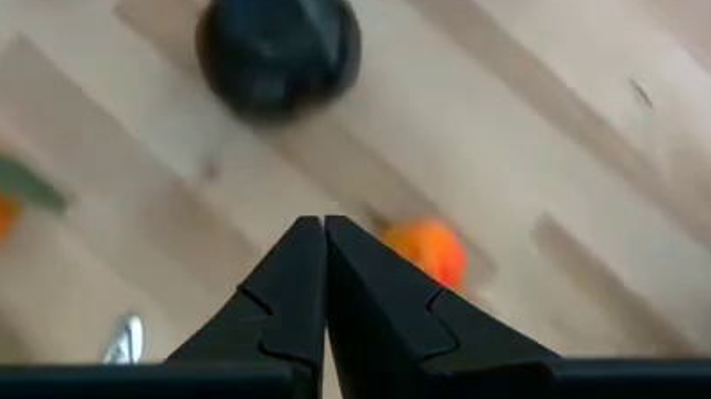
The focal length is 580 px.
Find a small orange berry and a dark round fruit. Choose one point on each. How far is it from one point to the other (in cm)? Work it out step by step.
Small orange berry: pixel (435, 253), depth ≈ 20.8 cm
Dark round fruit: pixel (280, 41), depth ≈ 18.3 cm
Offset in the image plane ≈ 9.0 cm
Depth offset = 20.8 - 18.3 = 2.5 cm
Straight-line distance = √(offset in the image plane² + depth offset²) = √(9.0² + 2.5²) = 9.3 cm
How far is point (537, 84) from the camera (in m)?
0.231
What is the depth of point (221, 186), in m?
0.229
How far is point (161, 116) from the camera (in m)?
0.229
